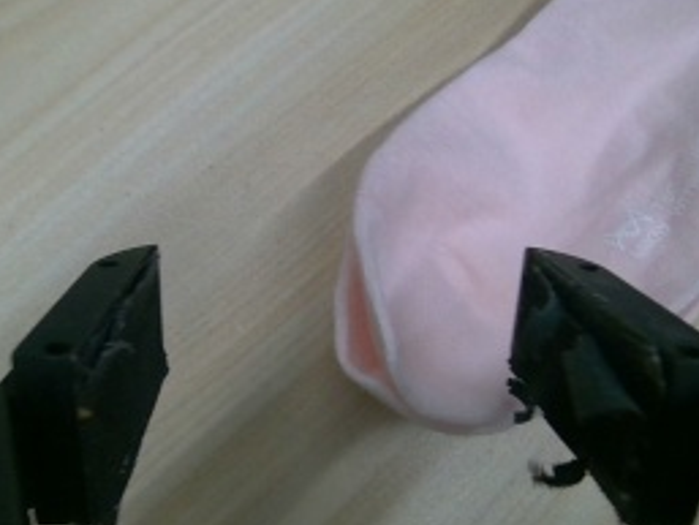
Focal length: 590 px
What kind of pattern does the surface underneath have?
It has a light wood-grain pattern with streaks running diagonally.
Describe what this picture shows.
A piece of soft pink fabric with a folded edge lies on a light wood-grain surface, between the two black jaws of a gripper.
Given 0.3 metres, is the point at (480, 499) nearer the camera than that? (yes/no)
Yes
